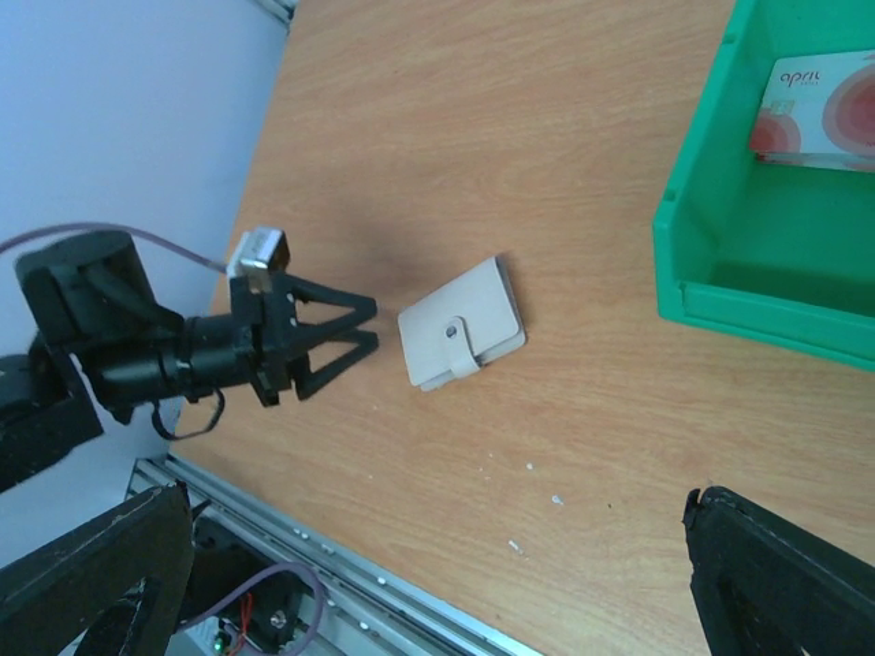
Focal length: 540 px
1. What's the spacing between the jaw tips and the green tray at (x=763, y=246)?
The green tray at (x=763, y=246) is 30.6 centimeters away.
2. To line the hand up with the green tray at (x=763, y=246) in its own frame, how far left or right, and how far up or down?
It's 19.3 centimeters to the right and 2.5 centimeters down in the gripper's frame.
